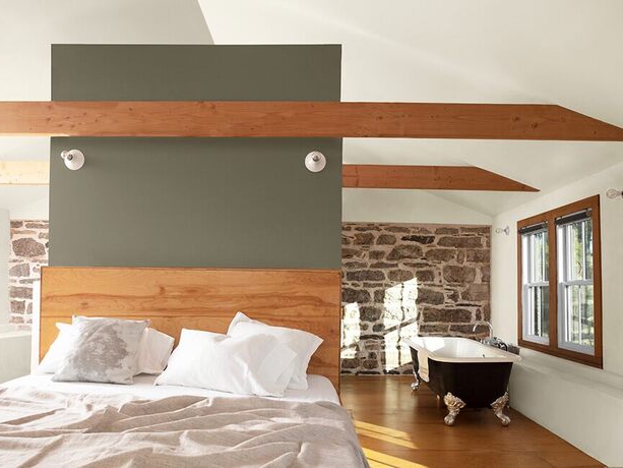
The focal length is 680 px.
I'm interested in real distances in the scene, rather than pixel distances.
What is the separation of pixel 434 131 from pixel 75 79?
2.60 meters

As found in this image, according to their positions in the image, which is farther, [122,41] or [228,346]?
[122,41]

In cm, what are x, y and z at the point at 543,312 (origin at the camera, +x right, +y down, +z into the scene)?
(253, 86, 740)

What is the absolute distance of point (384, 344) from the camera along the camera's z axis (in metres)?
9.57

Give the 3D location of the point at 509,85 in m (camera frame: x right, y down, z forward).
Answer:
(1.44, -1.07, 4.92)

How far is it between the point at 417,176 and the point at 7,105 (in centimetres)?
450

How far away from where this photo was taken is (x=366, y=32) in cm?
479

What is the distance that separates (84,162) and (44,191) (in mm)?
4836

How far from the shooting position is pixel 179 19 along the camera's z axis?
5263mm

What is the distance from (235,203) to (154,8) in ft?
5.09

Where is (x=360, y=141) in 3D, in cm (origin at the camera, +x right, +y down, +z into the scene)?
(56, -106, 780)

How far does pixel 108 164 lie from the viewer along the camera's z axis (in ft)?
16.0

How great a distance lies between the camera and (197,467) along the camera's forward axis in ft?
7.45

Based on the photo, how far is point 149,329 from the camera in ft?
15.0

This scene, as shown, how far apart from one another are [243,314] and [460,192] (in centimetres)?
512

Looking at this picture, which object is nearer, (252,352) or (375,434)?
(252,352)

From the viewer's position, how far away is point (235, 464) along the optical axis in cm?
232

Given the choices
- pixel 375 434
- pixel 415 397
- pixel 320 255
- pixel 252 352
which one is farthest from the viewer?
pixel 415 397

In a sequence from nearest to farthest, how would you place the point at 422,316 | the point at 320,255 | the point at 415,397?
the point at 320,255 → the point at 415,397 → the point at 422,316

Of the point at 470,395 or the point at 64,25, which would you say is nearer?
the point at 64,25

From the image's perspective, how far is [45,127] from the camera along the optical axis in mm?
4624

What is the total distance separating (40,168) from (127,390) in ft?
14.5

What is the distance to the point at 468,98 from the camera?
553cm
